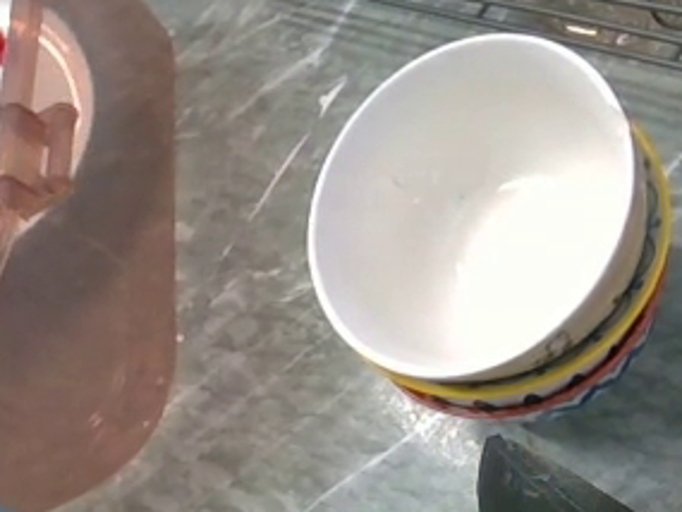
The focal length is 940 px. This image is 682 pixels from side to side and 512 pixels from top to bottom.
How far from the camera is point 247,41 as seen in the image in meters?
0.620

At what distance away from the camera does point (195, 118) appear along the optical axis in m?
0.608

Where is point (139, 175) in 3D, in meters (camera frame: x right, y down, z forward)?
(-0.125, -0.049, 0.583)

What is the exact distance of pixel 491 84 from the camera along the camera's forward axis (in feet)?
1.097

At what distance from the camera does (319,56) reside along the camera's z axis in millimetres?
575

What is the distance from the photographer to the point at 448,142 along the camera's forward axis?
35.4cm

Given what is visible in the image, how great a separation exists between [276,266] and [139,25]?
0.211 metres

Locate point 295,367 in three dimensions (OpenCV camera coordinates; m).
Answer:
(-0.023, 0.056, 0.466)

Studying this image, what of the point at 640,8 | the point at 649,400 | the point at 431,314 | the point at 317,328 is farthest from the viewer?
the point at 317,328

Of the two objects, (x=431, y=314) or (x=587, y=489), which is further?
(x=431, y=314)

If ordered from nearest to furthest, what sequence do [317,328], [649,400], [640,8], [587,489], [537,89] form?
[587,489] → [537,89] → [649,400] → [640,8] → [317,328]

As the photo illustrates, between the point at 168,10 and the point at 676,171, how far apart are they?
407 millimetres

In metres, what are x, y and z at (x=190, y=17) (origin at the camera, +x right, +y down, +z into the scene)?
(-0.107, -0.166, 0.669)

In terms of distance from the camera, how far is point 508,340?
0.290 meters

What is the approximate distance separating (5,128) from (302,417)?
0.619ft

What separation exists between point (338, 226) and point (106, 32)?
27.4cm

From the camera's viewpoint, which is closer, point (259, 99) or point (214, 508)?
point (214, 508)

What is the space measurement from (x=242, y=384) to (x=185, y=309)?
7.1cm

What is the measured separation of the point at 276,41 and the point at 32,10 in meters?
0.190

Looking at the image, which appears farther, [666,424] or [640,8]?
[640,8]

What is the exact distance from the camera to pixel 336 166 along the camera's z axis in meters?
0.350

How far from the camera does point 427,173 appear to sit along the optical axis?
358mm

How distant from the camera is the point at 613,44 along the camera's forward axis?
0.466 m
